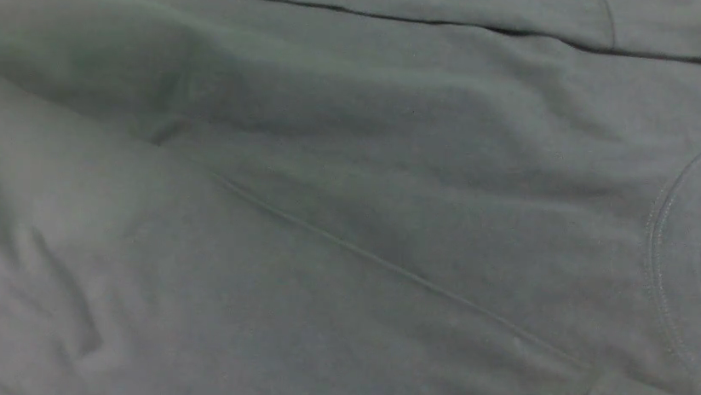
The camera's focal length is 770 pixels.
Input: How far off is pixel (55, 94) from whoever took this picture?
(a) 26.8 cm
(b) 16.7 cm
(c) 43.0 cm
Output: (c)
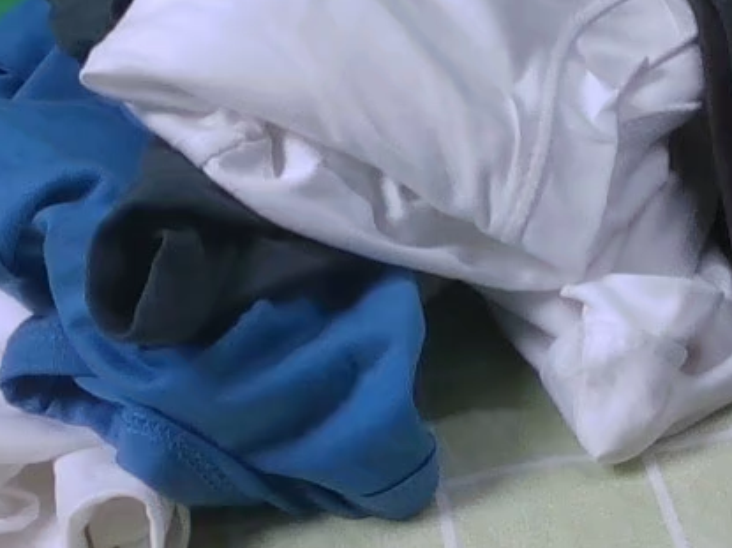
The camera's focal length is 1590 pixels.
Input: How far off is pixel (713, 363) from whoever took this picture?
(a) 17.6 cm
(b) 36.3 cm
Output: (b)
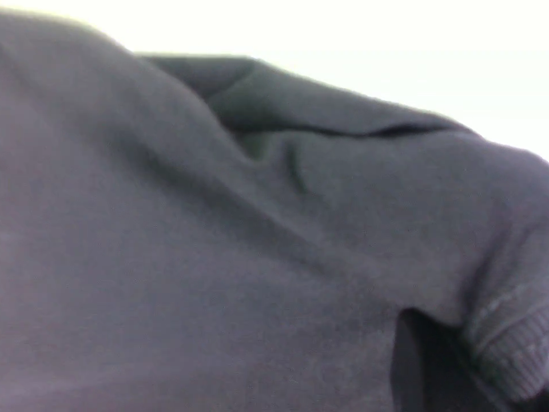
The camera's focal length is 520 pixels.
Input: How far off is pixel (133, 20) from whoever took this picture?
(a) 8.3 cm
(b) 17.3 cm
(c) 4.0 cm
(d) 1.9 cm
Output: (b)
